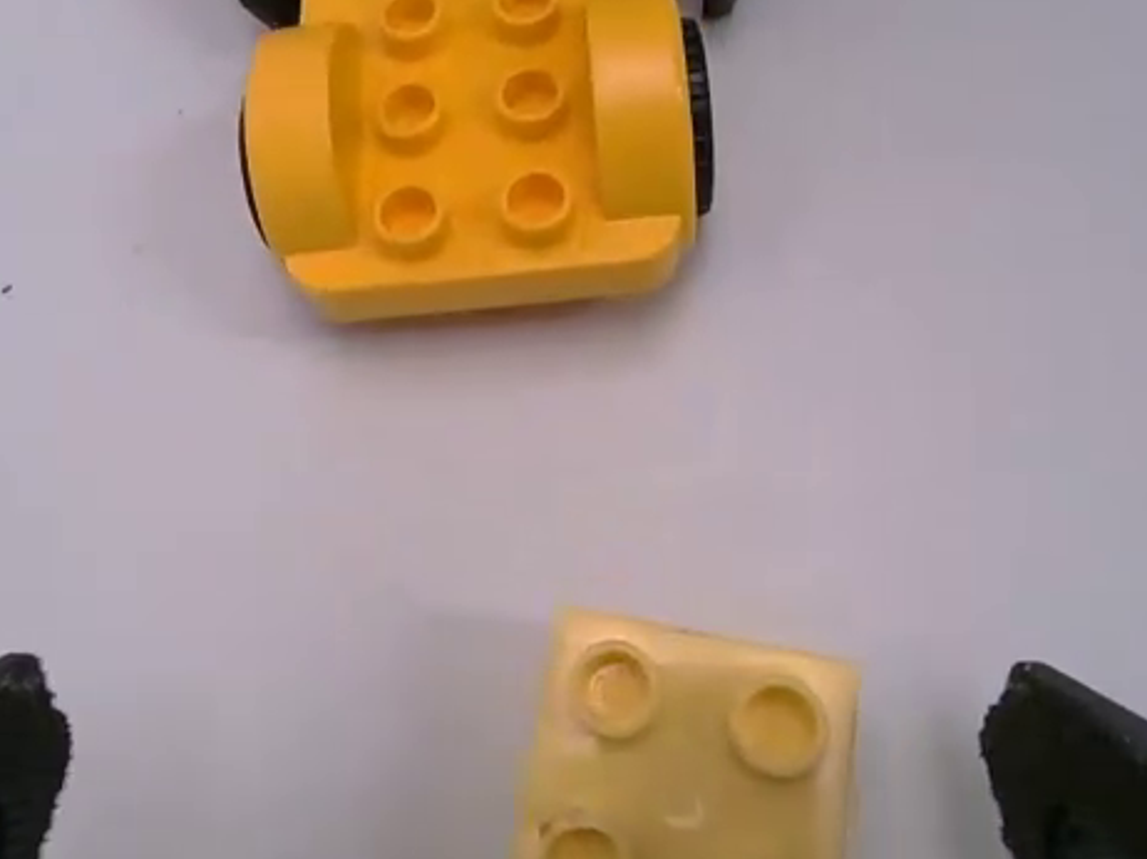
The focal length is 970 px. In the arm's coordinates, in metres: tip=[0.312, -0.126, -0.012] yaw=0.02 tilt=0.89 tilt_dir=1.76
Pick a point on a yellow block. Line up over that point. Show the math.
Yellow block: pixel (688, 773)
Spot straight below the gripper: (531, 717)
Offset right in the picture ≈ 0.015 m
Offset up in the picture ≈ -0.005 m
Picture right, in the arm's axes = (cos(yaw), sin(yaw)) = (cos(0.02), sin(0.02)) = (1.000, 0.020)
Picture up, in the arm's axes = (-sin(yaw), cos(yaw)) = (-0.020, 1.000)
Move = offset right * picture right + offset up * picture up = 0.015 * (1.000, 0.020) + (-0.005) * (-0.020, 1.000) = (0.015, -0.005) m
Target = tip + move = (0.312, -0.126) + (0.015, -0.005) = (0.327, -0.131) m
Length of the move = sqrt(0.015^2 + (-0.005)^2) = 0.016 m
Lined up already (within 0.02 m)? 0.016 < 0.02, so yes
